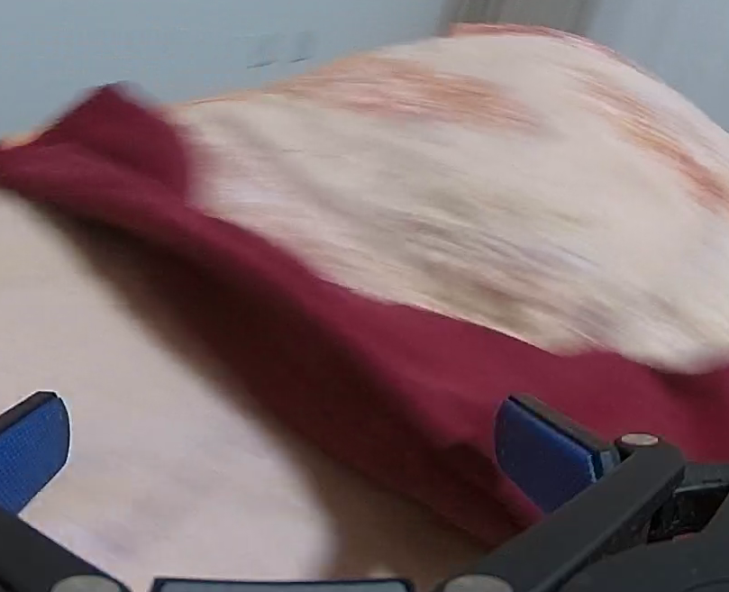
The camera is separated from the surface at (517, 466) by 132 mm.
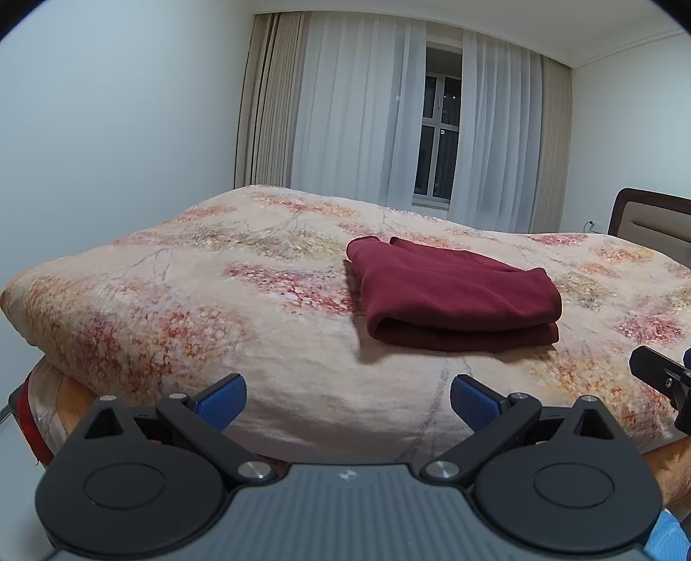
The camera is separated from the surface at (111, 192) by 1209 mm.
